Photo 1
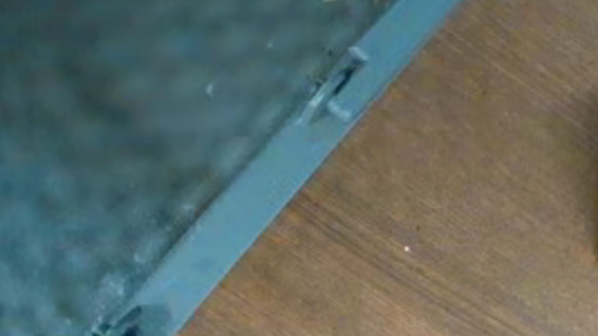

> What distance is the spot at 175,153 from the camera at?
19.0 in
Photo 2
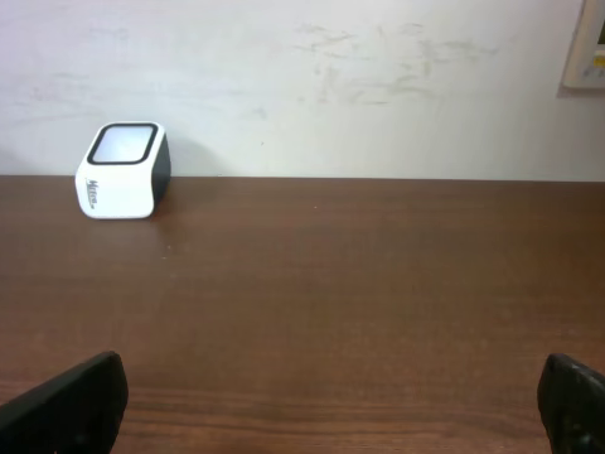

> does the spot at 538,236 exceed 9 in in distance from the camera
Yes
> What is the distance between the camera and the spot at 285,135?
24.2 in
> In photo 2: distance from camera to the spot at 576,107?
22.5 in
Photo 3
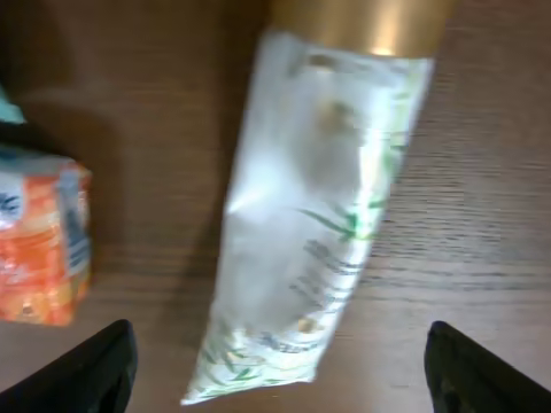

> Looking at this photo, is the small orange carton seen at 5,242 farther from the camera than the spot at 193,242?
No
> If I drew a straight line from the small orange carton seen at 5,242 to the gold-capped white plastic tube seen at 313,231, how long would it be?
4.7 in
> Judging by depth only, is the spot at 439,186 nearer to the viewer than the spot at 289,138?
No
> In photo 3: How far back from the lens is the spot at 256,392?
9.1 in
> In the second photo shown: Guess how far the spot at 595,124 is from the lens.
23.0 in
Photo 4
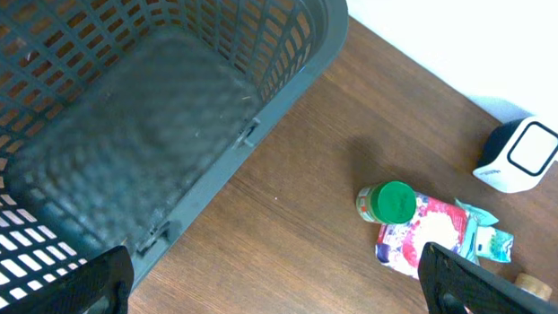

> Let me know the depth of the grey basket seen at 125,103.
18.0 in
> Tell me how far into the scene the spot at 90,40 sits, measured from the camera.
15.4 in
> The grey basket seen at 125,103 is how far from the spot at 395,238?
19.1 in
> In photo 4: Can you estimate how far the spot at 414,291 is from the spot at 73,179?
23.3 in
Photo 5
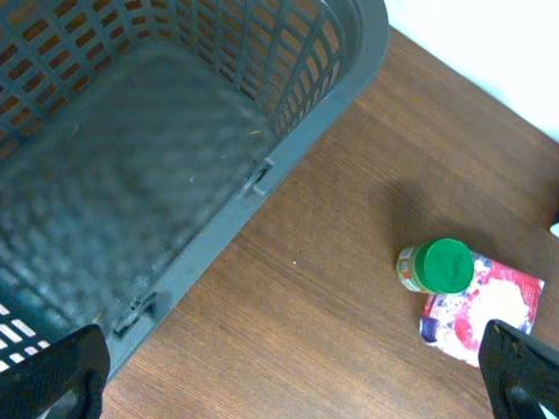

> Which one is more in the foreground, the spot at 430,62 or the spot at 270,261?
The spot at 270,261
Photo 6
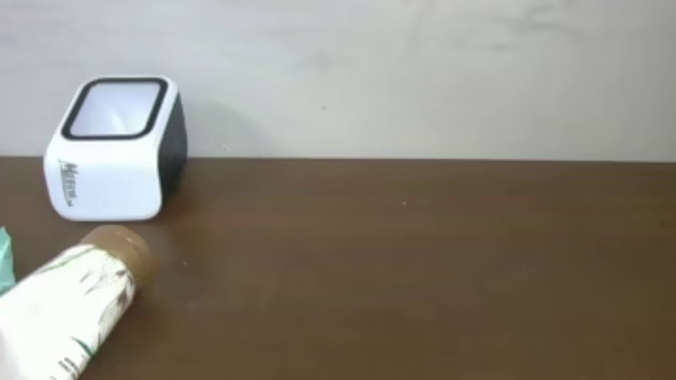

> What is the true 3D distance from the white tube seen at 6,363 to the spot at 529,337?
11.2 in
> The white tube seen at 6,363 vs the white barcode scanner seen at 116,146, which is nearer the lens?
The white tube
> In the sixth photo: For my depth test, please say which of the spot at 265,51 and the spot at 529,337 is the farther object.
The spot at 265,51
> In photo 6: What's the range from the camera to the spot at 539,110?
23.9 in
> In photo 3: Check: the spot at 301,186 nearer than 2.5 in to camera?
No
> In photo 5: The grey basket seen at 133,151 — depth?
18.9 in
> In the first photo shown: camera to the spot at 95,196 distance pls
18.9 in
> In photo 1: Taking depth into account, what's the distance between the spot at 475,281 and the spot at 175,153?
8.6 in
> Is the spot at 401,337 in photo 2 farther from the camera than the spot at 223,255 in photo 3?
Yes
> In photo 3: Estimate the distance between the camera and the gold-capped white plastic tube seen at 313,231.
5.1 in
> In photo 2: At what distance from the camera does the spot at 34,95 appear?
23.8 in
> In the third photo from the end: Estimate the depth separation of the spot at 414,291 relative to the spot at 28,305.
17.8 in
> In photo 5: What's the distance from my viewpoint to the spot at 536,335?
20.5 in
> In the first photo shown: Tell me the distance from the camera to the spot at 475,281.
19.5 in
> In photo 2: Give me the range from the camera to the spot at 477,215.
20.9 in
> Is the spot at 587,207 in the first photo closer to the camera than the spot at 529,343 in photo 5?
No
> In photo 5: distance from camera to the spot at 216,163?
19.2 in
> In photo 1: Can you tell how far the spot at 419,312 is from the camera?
19.4 in
